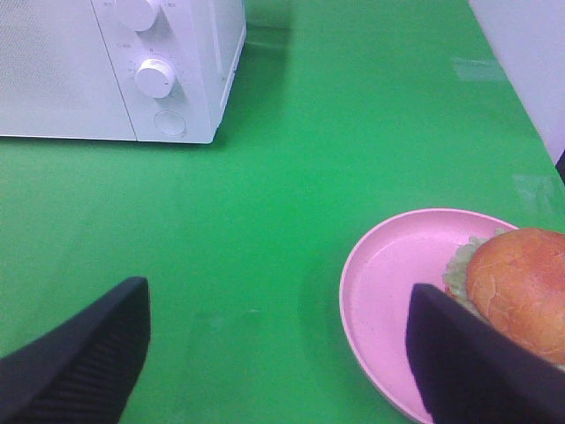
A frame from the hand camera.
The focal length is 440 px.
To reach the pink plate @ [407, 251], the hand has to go right.
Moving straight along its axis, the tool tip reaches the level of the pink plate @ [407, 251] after 27.0 centimeters.
